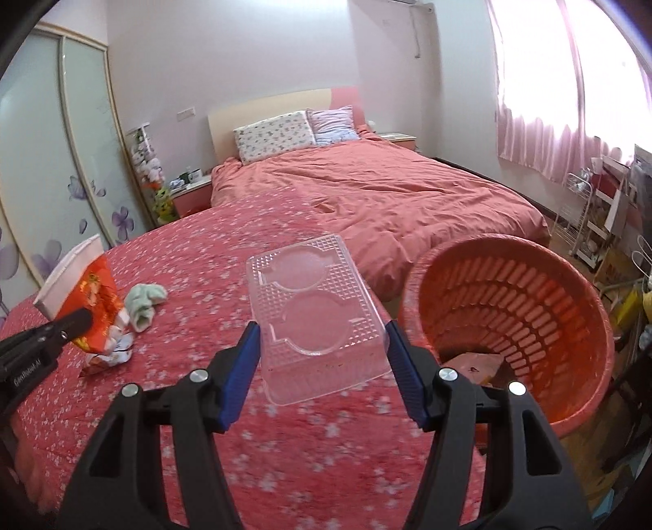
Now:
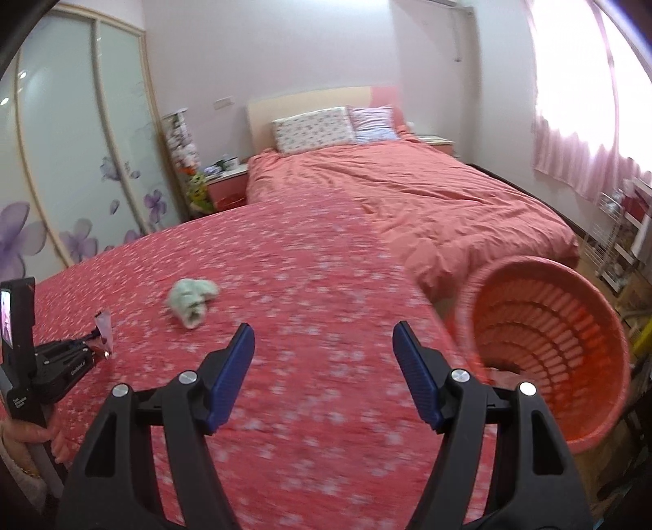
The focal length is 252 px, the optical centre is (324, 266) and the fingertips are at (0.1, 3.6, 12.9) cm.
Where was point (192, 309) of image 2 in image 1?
[140, 313]
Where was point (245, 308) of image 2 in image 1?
[190, 308]
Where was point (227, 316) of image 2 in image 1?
[174, 317]
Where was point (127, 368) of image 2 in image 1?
[88, 375]
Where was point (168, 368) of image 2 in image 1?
[122, 371]
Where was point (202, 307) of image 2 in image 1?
[151, 310]
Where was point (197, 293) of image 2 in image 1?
[146, 297]
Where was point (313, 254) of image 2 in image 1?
[256, 251]
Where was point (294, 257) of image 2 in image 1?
[238, 255]
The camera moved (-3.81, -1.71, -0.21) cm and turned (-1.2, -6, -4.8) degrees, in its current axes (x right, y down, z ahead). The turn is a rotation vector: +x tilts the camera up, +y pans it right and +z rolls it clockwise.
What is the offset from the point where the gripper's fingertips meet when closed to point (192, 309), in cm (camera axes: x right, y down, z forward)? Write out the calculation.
Match in image 1: (140, 313)
Lens distortion: too large to triangulate
Depth by eye ≈ 24.8 cm
Right of the camera ≈ -14.7 cm
Down from the camera ≈ 4.7 cm
Offset = (right, down, depth) - fingertips = (-14.7, 4.7, 24.8) - (0.1, 3.6, 12.9) = (-14.8, 1.1, 11.9) cm
Would closing now pinch that exact spot? no
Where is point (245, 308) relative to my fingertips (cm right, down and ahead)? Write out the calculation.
Match in image 1: (190, 308)
Lens distortion: too large to triangulate
Depth by eye ≈ 26.7 cm
Right of the camera ≈ -8.8 cm
Down from the camera ≈ 4.6 cm
Offset = (right, down, depth) - fingertips = (-8.8, 4.6, 26.7) - (0.1, 3.6, 12.9) = (-8.9, 1.0, 13.8) cm
Would closing now pinch that exact spot? no
